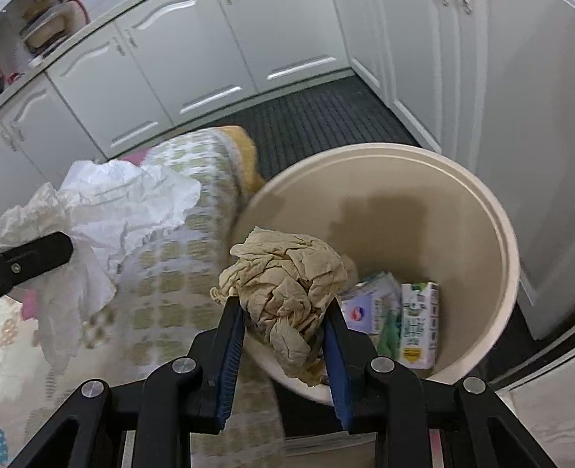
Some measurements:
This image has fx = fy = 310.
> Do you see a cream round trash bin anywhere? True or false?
true
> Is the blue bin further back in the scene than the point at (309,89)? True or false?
can't see any blue bin
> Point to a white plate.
no white plate visible
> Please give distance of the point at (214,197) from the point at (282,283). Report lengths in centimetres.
16.6 cm
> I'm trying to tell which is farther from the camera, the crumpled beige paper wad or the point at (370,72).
the point at (370,72)
